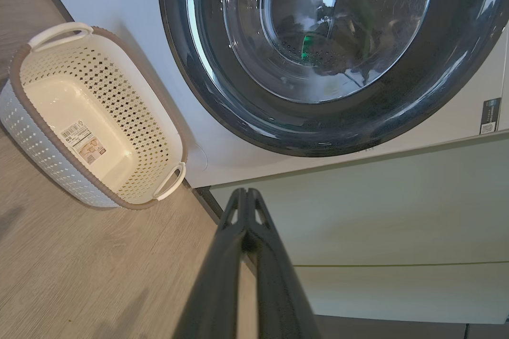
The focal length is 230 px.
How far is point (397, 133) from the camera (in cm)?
38.2
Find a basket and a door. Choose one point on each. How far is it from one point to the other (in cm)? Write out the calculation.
Basket: pixel (38, 144), depth ~ 32.9 cm
Door: pixel (324, 130), depth ~ 42.7 cm
Gap across the image ~ 44.6 cm
Depth gap = 42.7 - 32.9 = 9.8 cm
Total distance = sqrt(gap across the image**2 + depth gap**2) = sqrt(44.6**2 + 9.8**2) = 45.7 cm
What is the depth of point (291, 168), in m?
0.547
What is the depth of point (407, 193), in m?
0.504
